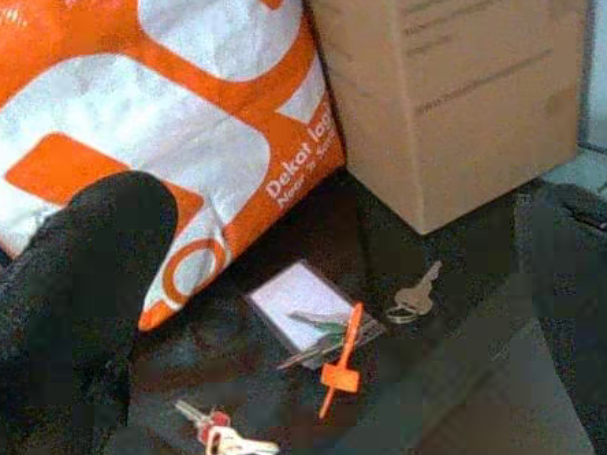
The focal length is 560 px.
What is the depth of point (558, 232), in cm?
8.8
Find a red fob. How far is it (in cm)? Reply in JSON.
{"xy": [220, 418], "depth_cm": 38.4}
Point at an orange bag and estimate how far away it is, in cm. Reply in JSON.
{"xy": [115, 69], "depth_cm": 36.8}
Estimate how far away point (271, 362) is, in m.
0.411
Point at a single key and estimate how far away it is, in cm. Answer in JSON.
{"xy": [413, 299], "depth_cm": 42.3}
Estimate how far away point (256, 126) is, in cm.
44.7
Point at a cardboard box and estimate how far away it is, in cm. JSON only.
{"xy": [442, 0], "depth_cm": 37.5}
